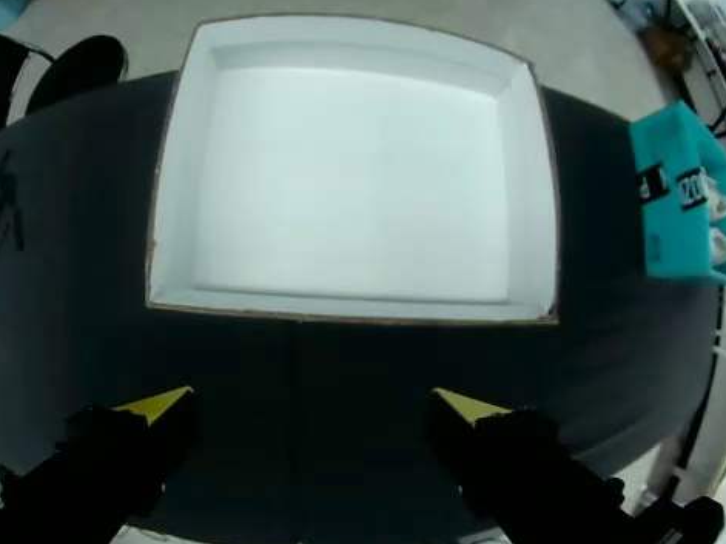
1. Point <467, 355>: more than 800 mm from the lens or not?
no
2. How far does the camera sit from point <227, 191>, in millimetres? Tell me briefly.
Point <227, 191> lies at roughly 329 mm from the camera.
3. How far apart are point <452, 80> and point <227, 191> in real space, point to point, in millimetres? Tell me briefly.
Measured in 3D, the distance from point <452, 80> to point <227, 191> is 312 mm.
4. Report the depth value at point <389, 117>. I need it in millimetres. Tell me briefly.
The z-distance from the camera to point <389, 117> is 356 mm.
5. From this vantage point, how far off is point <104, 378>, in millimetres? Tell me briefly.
Point <104, 378> appears at a camera distance of 302 mm.
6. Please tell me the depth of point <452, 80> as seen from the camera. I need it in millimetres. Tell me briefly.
Point <452, 80> appears at a camera distance of 356 mm.
